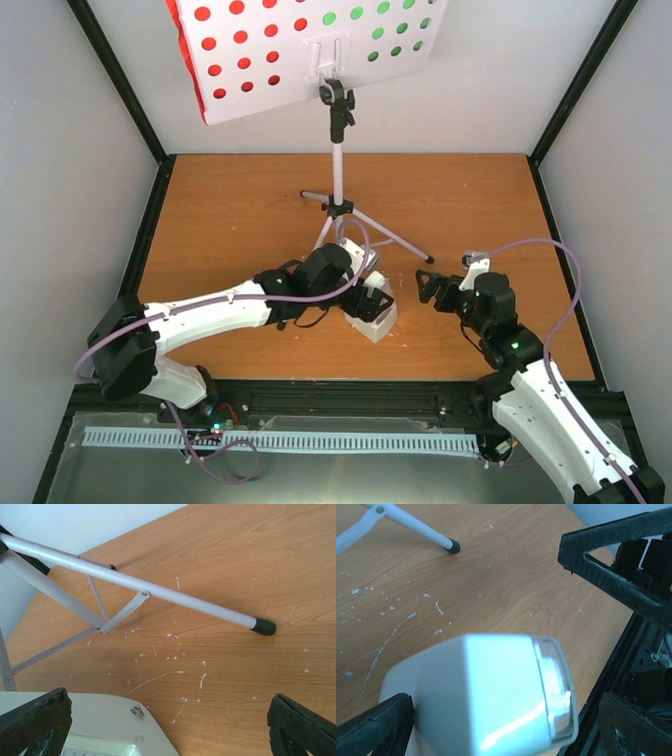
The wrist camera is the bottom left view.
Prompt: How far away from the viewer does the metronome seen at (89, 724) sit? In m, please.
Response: approximately 0.18 metres

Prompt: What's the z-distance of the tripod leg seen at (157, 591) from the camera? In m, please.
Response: approximately 0.22 metres

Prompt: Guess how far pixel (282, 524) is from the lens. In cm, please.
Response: approximately 33 centimetres

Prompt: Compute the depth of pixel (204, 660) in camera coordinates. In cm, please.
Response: approximately 27 centimetres

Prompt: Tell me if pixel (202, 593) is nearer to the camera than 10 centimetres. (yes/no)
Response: no

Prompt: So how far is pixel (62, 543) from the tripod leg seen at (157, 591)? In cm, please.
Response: approximately 67 centimetres

